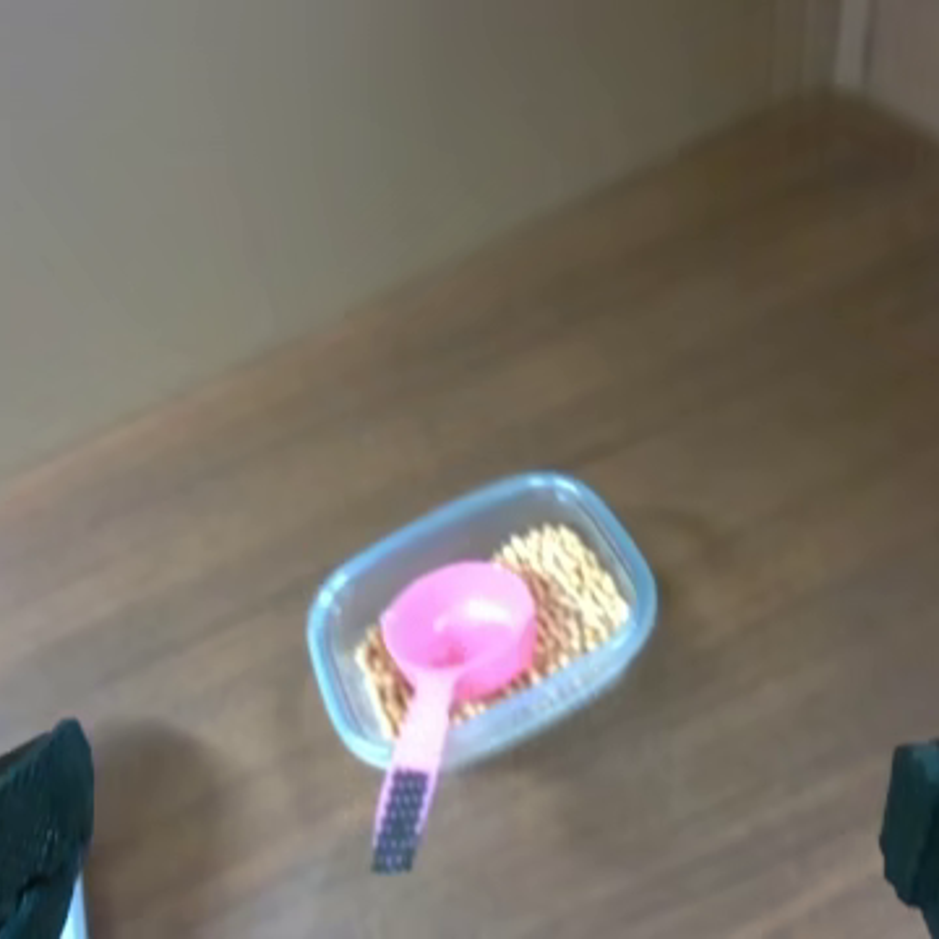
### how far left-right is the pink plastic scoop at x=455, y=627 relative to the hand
For the fingers to line up with the pink plastic scoop at x=455, y=627, the hand should shift 26 millimetres to the left.

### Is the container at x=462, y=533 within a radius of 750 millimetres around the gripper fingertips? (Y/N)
Y.

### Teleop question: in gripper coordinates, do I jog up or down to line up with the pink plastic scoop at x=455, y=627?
To aim directly at the pink plastic scoop at x=455, y=627, the end effector must shift, in its own frame, down.

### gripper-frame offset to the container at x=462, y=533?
In the end effector's own frame, reaching the container at x=462, y=533 takes a move of 23 millimetres to the left, 141 millimetres down and 312 millimetres forward.

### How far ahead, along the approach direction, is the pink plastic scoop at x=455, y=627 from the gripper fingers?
Along the gripper's pointing direction, the pink plastic scoop at x=455, y=627 lies ahead of the fingertips by 290 millimetres.

